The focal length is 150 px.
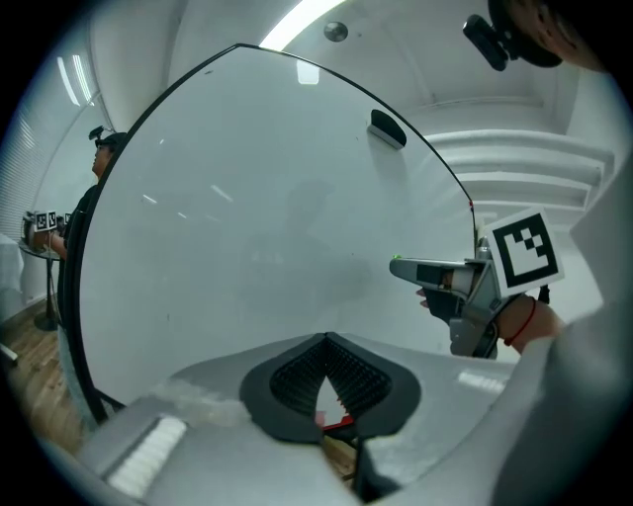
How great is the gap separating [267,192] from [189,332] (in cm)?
21.9

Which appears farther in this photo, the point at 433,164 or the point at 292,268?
the point at 433,164

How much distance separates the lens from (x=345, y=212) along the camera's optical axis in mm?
244

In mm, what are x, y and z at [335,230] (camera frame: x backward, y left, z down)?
(-234, -26, -38)

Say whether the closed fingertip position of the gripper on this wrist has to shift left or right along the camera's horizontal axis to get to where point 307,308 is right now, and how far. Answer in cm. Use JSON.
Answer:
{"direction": "left", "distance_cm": 2.6}

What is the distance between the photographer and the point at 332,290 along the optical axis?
226 millimetres

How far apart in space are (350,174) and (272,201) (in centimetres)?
15.5

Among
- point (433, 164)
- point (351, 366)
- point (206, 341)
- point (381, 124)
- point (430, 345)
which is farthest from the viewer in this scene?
point (433, 164)

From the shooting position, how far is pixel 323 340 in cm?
9.8

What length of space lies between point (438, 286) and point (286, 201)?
0.733 feet

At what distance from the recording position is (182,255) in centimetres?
14.9

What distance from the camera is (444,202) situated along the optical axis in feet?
1.349

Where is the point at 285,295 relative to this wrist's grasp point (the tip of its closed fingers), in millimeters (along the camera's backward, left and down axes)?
(-88, 55, 2)

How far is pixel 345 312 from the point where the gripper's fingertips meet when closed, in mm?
135

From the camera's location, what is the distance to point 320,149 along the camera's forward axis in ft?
0.766

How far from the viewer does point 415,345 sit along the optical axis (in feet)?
1.017

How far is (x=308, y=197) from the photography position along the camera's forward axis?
0.219 m

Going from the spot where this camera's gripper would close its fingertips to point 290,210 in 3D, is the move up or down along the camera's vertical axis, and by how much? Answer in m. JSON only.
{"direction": "up", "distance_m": 0.116}

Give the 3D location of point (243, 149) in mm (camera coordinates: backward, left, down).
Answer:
(-183, 114, -158)

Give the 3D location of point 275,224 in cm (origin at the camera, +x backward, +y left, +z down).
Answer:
(-19.8, 6.1, -4.1)

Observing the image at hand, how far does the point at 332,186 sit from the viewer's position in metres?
0.238

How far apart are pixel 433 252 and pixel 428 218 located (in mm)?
94

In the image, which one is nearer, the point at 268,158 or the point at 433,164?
the point at 268,158

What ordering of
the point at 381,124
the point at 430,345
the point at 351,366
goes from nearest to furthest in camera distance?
the point at 351,366, the point at 381,124, the point at 430,345

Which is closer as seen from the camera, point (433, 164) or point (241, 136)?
point (241, 136)

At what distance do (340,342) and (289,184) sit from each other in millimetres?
211

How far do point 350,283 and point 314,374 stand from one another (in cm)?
16.7
